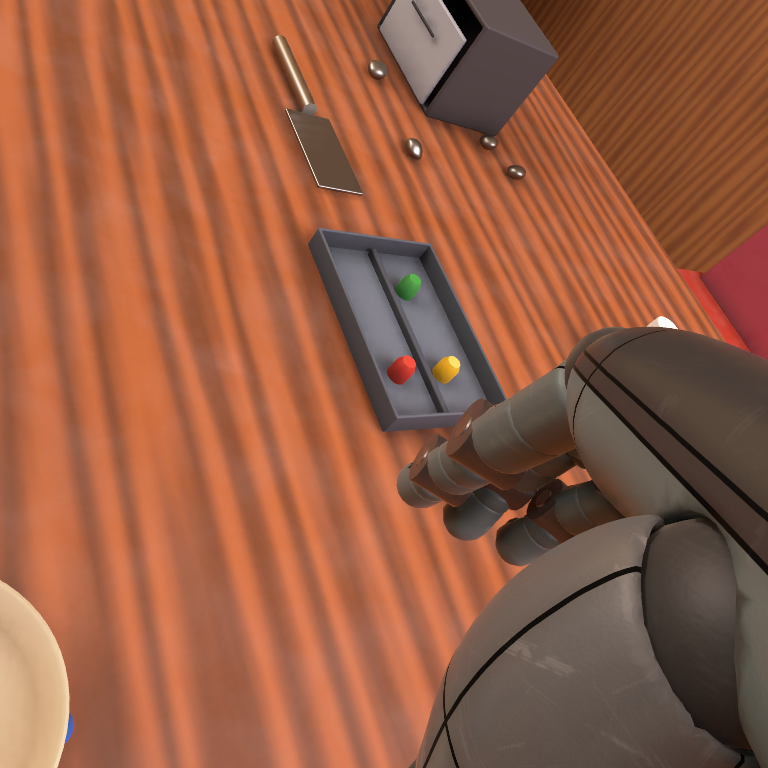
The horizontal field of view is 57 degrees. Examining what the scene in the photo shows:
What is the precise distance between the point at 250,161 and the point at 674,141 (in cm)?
236.9

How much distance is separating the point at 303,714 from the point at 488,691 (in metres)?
0.335

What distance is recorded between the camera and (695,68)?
251.1 centimetres

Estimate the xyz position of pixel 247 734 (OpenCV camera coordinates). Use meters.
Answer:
(-0.071, 0.182, 0.367)

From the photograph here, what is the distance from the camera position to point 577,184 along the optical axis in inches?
40.35

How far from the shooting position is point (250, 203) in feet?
1.995

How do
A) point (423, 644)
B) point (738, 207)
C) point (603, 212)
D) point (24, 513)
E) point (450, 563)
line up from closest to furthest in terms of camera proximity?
point (24, 513), point (423, 644), point (450, 563), point (603, 212), point (738, 207)

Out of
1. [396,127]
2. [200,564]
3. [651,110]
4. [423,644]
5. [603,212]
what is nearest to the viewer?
[200,564]

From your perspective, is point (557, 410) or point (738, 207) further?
point (738, 207)

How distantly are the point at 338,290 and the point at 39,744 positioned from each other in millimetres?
382

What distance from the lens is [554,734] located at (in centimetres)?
8.4

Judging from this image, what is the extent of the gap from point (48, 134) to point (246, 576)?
362 mm

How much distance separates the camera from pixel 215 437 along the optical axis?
45.8 centimetres

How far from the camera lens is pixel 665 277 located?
100.6 cm

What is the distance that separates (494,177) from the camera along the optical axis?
35.10 inches

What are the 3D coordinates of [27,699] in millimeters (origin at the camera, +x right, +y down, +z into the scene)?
(-155, 137, 306)

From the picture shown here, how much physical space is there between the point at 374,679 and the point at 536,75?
2.487ft

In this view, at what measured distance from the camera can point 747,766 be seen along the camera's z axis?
0.260ft

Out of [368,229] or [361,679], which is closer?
[361,679]

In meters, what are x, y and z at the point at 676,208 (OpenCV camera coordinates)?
(1.067, -0.640, 2.576)

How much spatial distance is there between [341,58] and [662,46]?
2233mm

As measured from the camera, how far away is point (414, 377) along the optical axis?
0.590m
